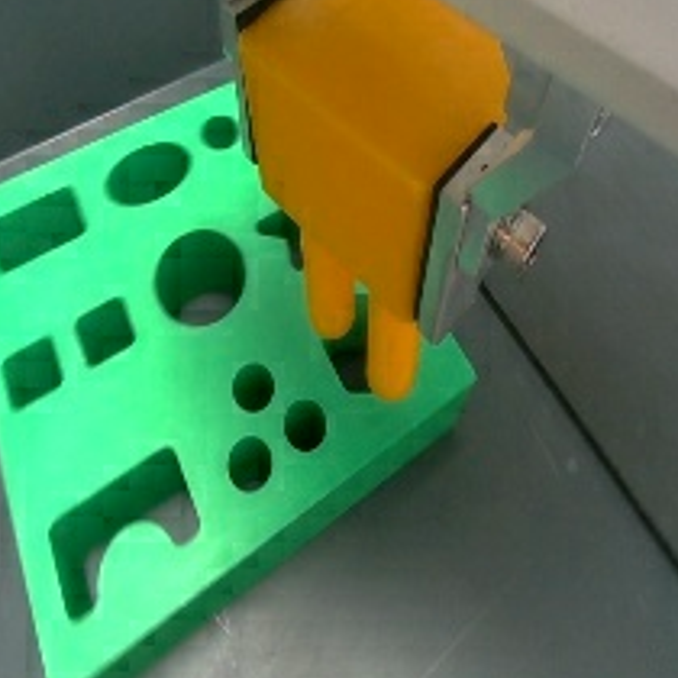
Question: Is pixel (463,276) out past 8cm from the camera? Yes or no?
Answer: yes

Question: Is pixel (318,150) out past 6cm from the camera? Yes or no?
Answer: yes

Question: Is pixel (295,514) out past 37cm from the camera? Yes or no?
Answer: no

